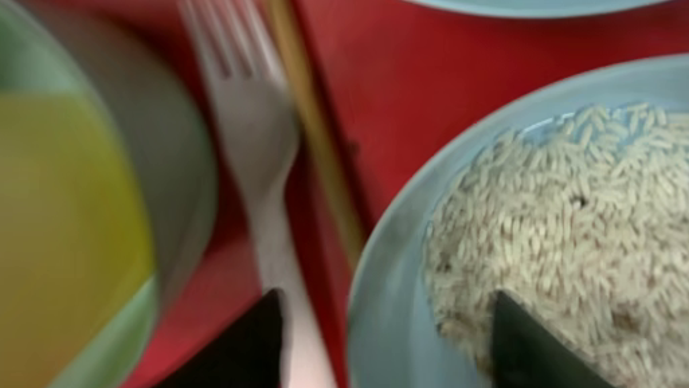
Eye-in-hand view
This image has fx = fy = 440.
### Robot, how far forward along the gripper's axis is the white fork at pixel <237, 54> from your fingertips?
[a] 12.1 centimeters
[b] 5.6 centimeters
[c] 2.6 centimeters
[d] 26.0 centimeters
b

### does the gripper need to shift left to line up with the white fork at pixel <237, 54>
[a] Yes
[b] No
a

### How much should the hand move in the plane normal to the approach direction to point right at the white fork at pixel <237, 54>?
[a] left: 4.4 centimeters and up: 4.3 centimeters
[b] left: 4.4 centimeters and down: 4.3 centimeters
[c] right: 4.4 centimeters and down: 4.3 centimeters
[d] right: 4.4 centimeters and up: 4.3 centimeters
a

